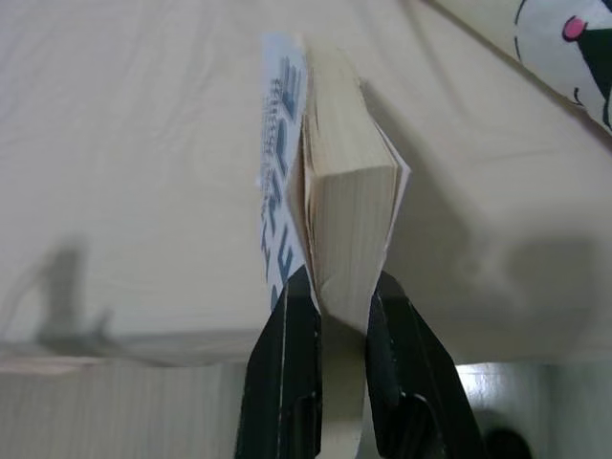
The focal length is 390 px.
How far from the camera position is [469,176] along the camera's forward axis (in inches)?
8.59

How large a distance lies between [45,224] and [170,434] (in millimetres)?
664

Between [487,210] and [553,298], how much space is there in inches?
2.11

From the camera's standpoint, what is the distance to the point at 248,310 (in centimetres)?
26.2

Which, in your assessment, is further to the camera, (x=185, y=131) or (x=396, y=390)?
(x=185, y=131)

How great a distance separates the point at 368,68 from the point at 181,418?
2.823 ft

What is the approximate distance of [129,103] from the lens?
1.269ft

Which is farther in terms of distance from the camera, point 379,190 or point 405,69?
point 405,69

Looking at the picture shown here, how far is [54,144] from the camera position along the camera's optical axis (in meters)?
0.42

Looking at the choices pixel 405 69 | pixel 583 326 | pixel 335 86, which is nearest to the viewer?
pixel 335 86

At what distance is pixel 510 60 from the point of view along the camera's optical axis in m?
0.23

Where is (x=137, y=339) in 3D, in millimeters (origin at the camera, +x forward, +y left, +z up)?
(302, 131, -89)

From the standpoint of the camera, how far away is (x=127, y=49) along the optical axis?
420 mm

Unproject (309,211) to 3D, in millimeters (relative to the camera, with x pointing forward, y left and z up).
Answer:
(77, -1, 3)

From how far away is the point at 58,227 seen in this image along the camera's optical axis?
377 millimetres

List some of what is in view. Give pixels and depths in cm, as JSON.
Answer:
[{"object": "book", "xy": [349, 192], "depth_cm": 7.6}]

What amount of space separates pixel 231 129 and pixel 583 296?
10.12 inches

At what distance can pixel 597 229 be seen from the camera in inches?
7.27
